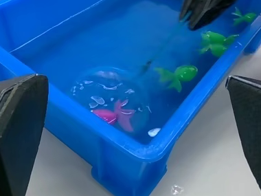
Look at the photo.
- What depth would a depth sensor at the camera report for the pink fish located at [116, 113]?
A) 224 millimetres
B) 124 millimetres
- A
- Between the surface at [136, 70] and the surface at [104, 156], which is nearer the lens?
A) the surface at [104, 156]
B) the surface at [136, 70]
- A
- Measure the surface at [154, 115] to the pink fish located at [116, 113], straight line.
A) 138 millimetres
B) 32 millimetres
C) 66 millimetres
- B
